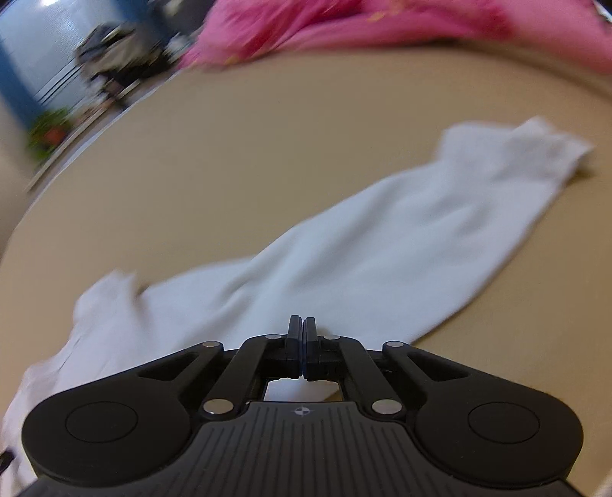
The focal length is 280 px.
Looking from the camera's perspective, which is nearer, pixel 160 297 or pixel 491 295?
pixel 491 295

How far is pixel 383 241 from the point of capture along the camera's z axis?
0.642ft

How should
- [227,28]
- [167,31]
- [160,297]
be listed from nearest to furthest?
[160,297] < [227,28] < [167,31]

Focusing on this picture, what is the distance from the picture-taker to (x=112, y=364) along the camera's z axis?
18.7 centimetres

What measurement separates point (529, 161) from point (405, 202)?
0.138 meters

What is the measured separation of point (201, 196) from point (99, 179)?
1.542 ft

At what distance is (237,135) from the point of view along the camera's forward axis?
1.287 feet

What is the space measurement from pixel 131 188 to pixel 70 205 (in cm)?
35.6

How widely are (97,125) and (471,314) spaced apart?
2.062 m

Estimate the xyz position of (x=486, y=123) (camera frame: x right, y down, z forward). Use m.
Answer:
(0.206, -0.151, 0.253)

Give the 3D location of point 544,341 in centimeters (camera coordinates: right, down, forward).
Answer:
(15.1, 5.5, 12.7)

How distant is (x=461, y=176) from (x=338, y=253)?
12.4cm

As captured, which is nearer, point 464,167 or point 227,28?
point 464,167

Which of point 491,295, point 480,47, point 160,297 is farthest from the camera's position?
point 480,47

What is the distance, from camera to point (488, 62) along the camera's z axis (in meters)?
0.346

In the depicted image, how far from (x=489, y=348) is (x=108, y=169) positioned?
30.88 inches

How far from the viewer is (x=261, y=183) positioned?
0.298 metres

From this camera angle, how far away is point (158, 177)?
407 millimetres

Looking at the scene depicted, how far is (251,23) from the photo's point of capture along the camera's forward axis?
597mm

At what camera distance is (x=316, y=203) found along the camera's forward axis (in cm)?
25.4

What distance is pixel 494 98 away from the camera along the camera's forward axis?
10.92 inches

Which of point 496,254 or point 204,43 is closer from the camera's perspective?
point 496,254

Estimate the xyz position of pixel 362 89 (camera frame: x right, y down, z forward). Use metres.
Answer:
(0.084, -0.248, 0.369)
